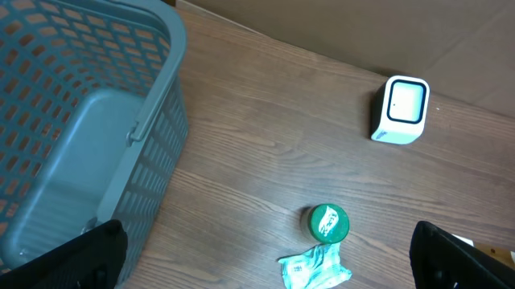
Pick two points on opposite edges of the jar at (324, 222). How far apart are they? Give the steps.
Real size ≈ 6.4 cm
Edge pixels: (322, 204), (328, 244)
Size in pixels = √((328 − 322)² + (244 − 204)²) = 40 px
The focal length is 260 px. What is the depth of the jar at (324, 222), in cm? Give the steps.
Distance from the camera = focal length × real size ÷ size in pixels = 260 × 6.4 ÷ 40 = 41.6 cm
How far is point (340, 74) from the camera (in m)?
0.62
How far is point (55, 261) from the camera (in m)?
0.07
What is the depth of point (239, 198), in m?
0.52
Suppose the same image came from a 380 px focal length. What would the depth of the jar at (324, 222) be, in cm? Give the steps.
Distance from the camera = focal length × real size ÷ size in pixels = 380 × 6.4 ÷ 40 = 60.8 cm
